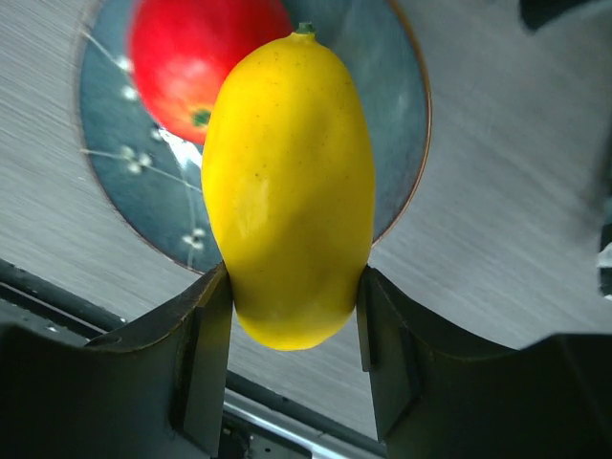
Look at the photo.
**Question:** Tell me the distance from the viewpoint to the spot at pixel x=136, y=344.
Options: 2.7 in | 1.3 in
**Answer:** 2.7 in

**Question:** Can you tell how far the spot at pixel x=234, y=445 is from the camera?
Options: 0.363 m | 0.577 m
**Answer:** 0.363 m

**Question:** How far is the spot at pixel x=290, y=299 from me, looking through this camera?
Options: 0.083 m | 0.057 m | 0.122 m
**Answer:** 0.122 m

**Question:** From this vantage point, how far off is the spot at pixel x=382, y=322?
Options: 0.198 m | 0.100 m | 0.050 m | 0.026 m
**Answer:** 0.100 m

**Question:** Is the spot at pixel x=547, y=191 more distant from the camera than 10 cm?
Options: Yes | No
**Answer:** Yes

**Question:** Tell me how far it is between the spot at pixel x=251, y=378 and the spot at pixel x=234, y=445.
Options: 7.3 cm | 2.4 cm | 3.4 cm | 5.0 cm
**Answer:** 7.3 cm

